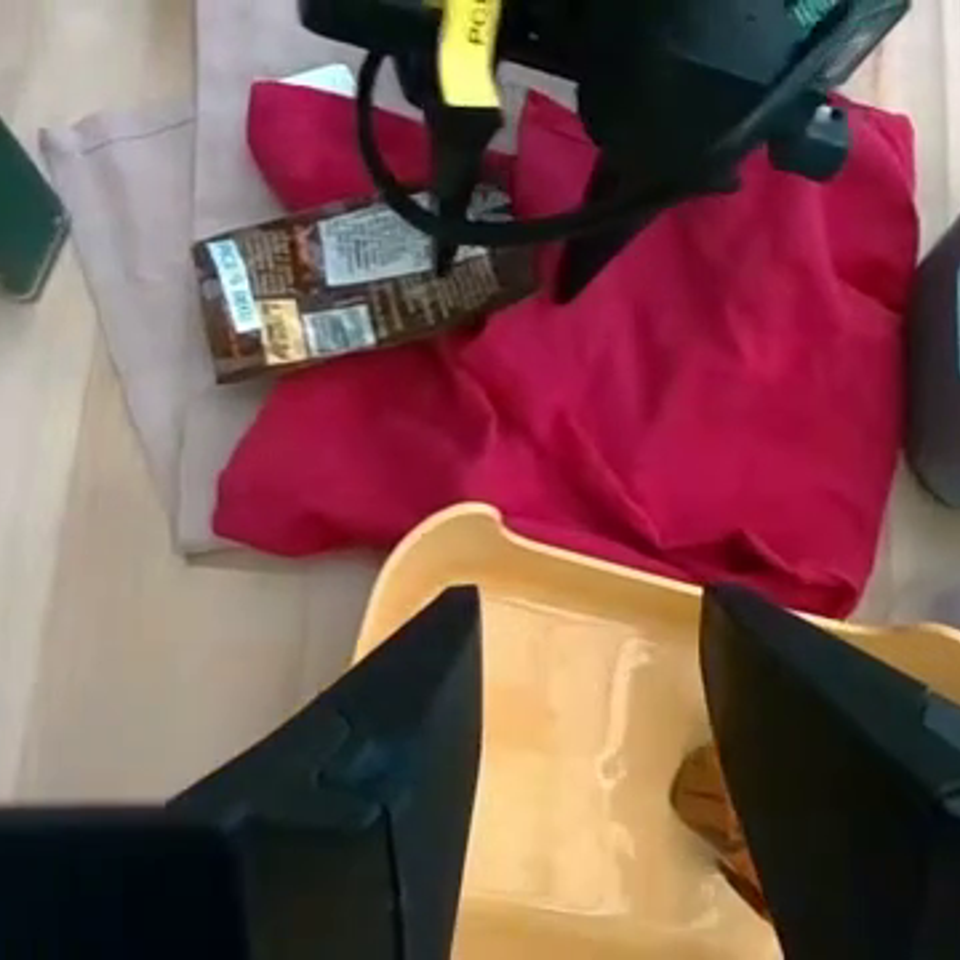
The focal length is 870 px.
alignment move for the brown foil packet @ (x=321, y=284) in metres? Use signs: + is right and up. [-0.080, +0.011]
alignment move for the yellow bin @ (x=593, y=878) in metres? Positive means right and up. [+0.021, -0.196]
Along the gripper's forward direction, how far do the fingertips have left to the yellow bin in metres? 0.154
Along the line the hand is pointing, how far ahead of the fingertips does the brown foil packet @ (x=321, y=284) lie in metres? 0.233
